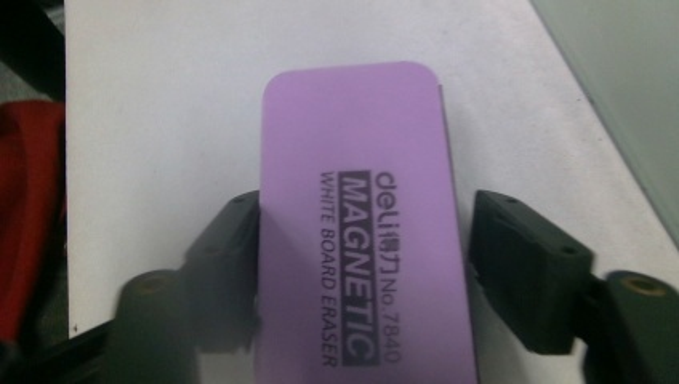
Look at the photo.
In this photo, of the surface at [518, 93] and the purple magnetic whiteboard eraser at [361, 224], the one closer to the camera is the purple magnetic whiteboard eraser at [361, 224].
A straight line from the purple magnetic whiteboard eraser at [361, 224] to the surface at [518, 93] would be 8.6 cm long.
The surface at [614, 199] has a depth from the camera of 11.0 cm.
The difference in camera distance, the surface at [638, 250] minus the surface at [357, 98], is 2.0 cm.
The surface at [85, 32] is at a depth of 15.4 cm.
Measured from the camera, the surface at [128, 226] is 12.4 cm away.
From where the picture was taken, the surface at [543, 71] is about 12.5 cm away.
